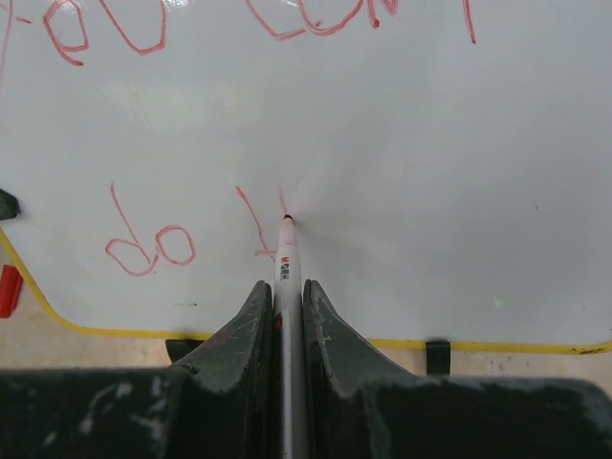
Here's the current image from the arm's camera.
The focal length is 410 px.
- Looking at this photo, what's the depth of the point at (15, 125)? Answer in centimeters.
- About 19.8cm.
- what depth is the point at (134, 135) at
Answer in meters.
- It's 0.193m away.
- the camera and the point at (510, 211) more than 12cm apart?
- Yes
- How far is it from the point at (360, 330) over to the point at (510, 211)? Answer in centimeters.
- Roughly 10.6cm.
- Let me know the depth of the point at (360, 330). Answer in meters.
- Looks like 0.243m.
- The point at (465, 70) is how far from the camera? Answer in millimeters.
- Around 156mm.
